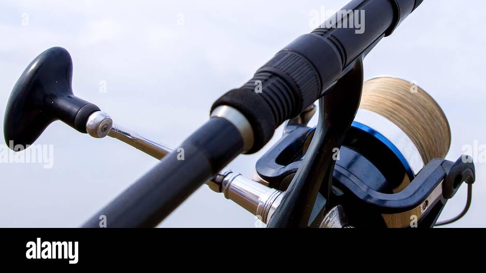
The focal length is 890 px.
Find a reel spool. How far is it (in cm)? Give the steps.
Pixel: (406, 116)
Endpoints: (364, 83), (448, 149)
Apparent size = √((448 − 364)² + (149 − 83)²) = 107 px
Real size ≈ 5.1 cm
Depth = focal length × real size / apparent size = 890 × 5.1 / 107 = 42.4 cm
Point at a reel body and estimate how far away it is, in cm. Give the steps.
Pixel: (379, 159)
Endpoints: (256, 168), (468, 161)
Apparent size = √((468 − 256)² + (168 − 161)²) = 212 px
Real size ≈ 8.9 cm
Depth = focal length × real size / apparent size = 890 × 8.9 / 212 = 37.4 cm
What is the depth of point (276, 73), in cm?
26.1
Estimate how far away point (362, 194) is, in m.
0.341
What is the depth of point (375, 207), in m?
0.338
